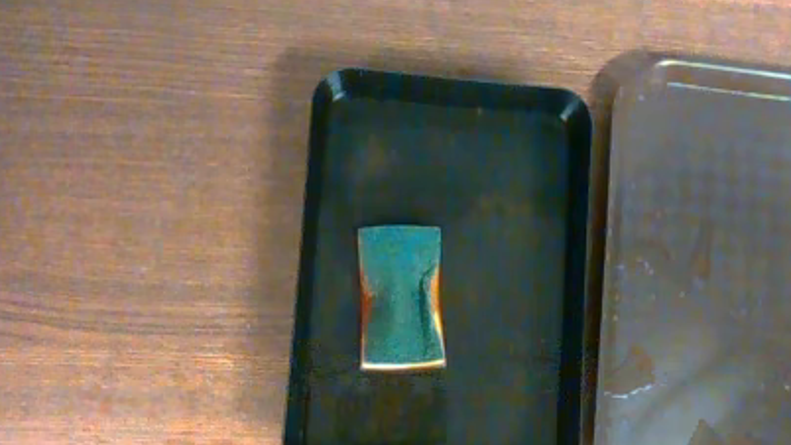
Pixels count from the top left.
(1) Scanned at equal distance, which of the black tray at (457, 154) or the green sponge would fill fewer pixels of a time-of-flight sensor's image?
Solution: The green sponge
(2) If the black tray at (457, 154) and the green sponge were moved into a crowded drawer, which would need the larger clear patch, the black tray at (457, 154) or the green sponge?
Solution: The black tray
